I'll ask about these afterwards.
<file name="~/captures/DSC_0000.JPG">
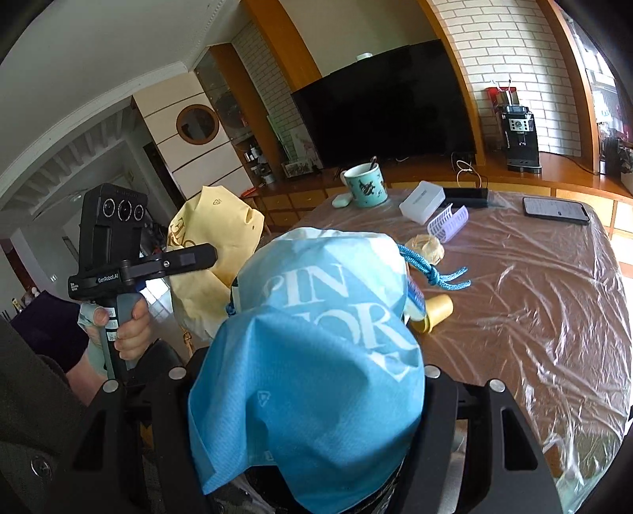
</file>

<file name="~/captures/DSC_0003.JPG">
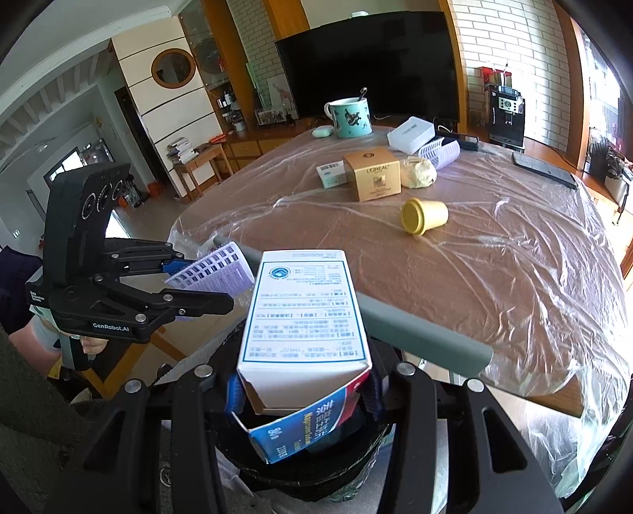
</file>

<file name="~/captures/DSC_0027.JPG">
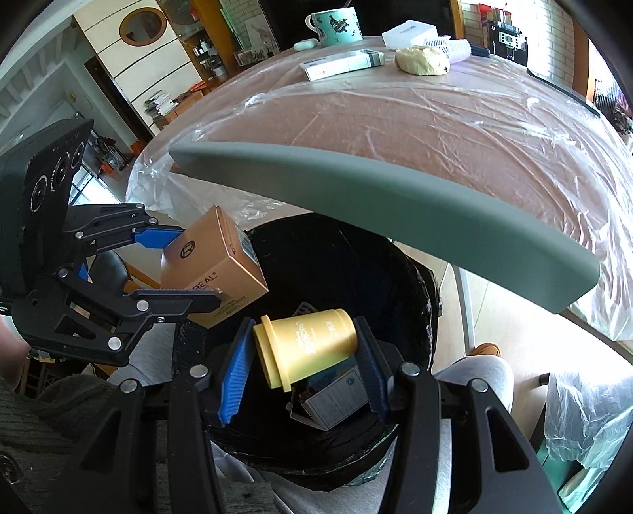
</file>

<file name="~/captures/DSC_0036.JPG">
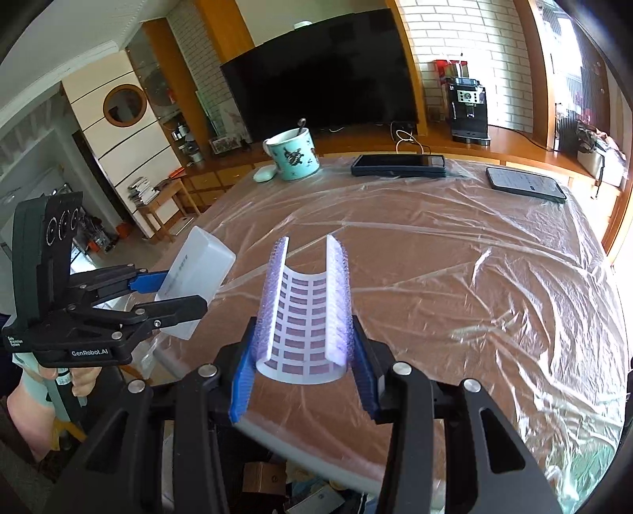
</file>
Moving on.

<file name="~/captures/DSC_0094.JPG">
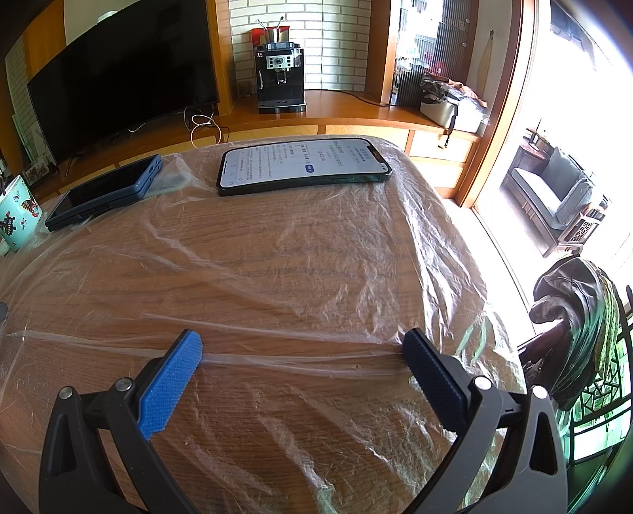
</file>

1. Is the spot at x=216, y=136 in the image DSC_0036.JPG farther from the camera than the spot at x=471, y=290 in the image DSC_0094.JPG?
yes
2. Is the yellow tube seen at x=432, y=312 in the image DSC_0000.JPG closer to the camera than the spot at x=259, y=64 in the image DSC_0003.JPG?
yes
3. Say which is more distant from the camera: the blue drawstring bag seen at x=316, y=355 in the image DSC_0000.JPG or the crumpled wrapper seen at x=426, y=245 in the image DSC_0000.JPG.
the crumpled wrapper
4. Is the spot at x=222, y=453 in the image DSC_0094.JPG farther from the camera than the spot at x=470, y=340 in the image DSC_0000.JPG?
no
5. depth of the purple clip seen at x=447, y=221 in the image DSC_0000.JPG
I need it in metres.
0.305 meters
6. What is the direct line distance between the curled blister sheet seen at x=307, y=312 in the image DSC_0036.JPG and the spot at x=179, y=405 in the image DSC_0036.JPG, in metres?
0.062 meters
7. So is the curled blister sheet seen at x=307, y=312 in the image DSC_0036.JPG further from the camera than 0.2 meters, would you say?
no
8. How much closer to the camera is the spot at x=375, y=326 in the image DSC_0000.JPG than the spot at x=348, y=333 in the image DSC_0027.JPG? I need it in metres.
0.026 meters
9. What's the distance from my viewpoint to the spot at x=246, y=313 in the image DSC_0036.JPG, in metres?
0.246 meters
